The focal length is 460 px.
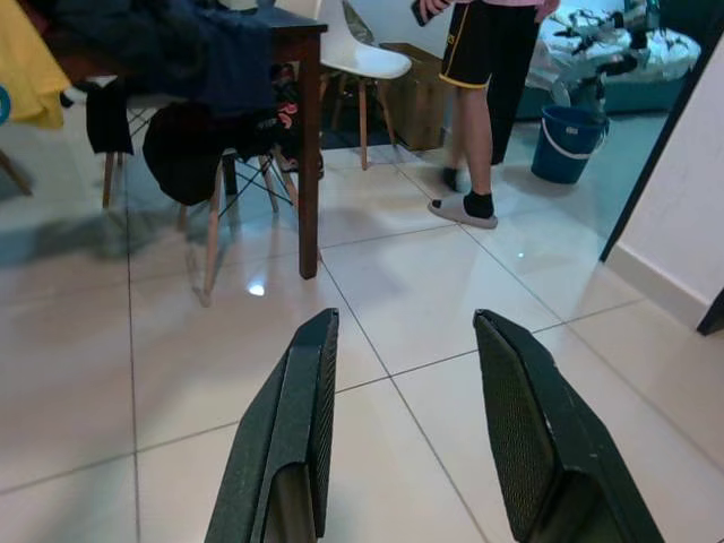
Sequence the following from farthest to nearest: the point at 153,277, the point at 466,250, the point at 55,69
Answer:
the point at 466,250, the point at 153,277, the point at 55,69

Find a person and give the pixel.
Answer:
(481,103)

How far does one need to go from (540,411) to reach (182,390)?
0.977 m

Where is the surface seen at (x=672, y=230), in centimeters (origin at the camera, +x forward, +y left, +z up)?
(119.1, -81.8, 9.4)

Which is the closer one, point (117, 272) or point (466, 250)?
point (117, 272)

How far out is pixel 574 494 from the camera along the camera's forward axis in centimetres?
6.6

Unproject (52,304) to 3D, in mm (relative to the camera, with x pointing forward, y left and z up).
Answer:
(1085, 744, -94)

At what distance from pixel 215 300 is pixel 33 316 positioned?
0.406 meters

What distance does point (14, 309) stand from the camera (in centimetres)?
106.0

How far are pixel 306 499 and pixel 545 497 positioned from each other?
3.7 centimetres

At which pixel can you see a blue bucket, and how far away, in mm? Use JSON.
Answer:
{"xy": [563, 145], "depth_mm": 1762}

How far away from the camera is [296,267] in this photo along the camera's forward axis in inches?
50.90

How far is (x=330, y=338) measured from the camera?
0.096 metres

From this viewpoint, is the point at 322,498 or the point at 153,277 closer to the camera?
the point at 322,498

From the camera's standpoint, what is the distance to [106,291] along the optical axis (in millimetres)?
1142

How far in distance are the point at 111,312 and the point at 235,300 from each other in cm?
29.0

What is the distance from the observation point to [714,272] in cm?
111.8

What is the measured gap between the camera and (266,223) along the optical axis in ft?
4.797

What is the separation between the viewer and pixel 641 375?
104.9 cm
